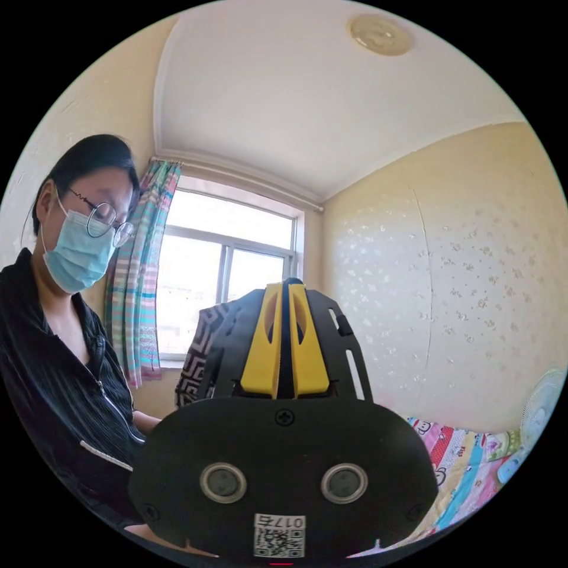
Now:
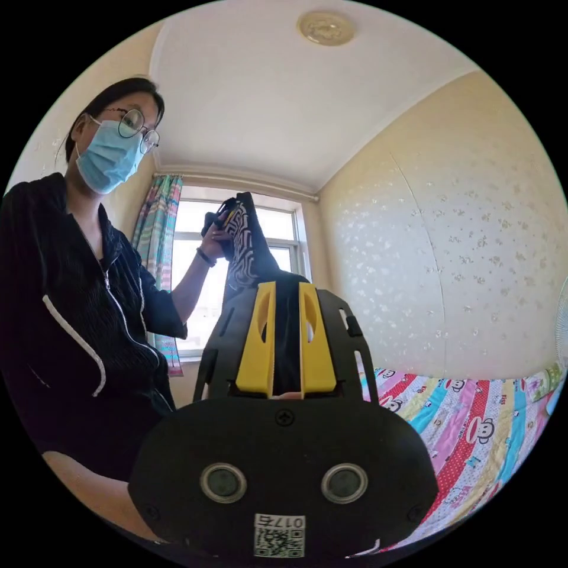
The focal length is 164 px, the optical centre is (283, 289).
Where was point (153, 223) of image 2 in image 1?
[141, 217]
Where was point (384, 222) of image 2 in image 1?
[388, 254]
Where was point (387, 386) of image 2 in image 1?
hidden
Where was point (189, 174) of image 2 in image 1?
[189, 163]
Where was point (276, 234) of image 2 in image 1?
[272, 241]
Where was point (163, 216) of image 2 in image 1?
[153, 210]
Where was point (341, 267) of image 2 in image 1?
[334, 287]
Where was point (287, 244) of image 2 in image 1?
[283, 253]
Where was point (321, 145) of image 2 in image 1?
[338, 156]
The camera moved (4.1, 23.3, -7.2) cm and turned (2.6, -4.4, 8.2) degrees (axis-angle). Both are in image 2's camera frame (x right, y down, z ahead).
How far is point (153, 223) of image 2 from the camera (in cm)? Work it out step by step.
In image 1: (141, 217)
Lens distortion: too large to triangulate
Depth by eye ≈ 119.1 cm
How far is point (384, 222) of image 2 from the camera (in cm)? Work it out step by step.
In image 1: (388, 254)
Lens distortion: too large to triangulate
Depth by eye ≈ 129.4 cm
